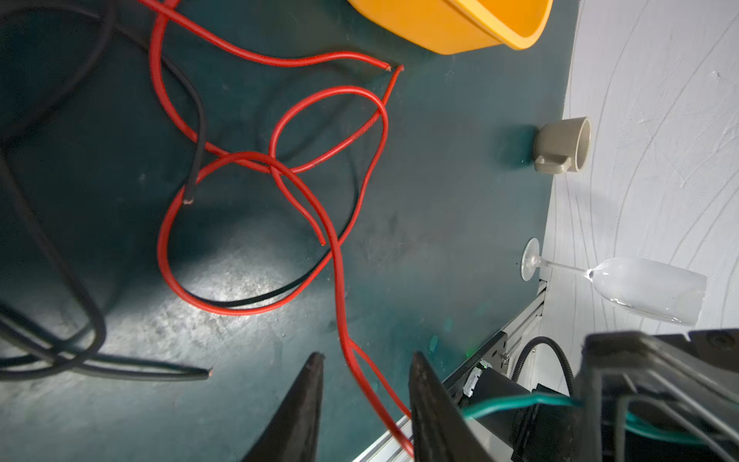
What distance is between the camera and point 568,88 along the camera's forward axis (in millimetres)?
462

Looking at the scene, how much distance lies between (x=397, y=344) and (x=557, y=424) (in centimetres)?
17.9

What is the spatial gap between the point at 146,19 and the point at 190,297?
10.8cm

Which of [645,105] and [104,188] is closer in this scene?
[104,188]

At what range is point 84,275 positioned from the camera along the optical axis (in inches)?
3.89

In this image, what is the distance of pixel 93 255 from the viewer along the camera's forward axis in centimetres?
10.0

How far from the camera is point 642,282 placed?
31.2 centimetres

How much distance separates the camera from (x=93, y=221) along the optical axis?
9.8 centimetres

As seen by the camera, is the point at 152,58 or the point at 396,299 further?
the point at 396,299

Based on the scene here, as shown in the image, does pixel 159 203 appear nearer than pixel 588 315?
Yes

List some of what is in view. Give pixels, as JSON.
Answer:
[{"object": "red cable", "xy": [339, 280]}]

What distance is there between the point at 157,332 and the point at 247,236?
2.16 inches

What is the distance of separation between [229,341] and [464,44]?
0.718 feet

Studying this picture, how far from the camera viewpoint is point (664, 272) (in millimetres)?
305

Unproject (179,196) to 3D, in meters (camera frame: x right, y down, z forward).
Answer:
(-0.081, -0.011, 0.113)

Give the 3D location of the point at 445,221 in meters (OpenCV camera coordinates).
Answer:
(0.081, -0.001, 0.254)

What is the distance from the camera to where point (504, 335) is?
1.303ft

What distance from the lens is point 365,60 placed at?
0.159 metres
